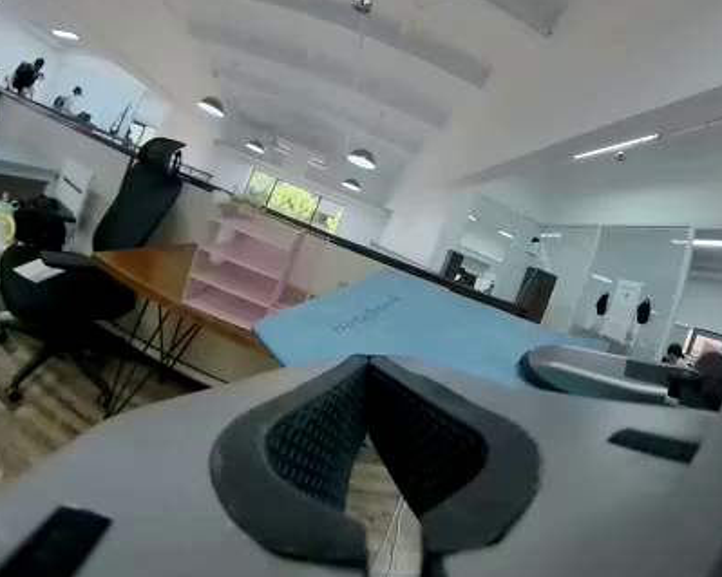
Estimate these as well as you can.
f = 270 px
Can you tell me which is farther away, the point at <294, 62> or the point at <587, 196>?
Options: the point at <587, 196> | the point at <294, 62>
the point at <294, 62>
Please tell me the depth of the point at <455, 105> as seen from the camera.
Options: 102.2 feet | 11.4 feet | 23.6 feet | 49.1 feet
11.4 feet
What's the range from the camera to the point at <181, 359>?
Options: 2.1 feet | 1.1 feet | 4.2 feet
4.2 feet
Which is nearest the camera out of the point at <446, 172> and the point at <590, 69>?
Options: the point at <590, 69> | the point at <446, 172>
the point at <590, 69>
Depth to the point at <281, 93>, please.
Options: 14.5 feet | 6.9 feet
14.5 feet
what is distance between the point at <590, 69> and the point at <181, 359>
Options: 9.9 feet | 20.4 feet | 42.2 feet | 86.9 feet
9.9 feet
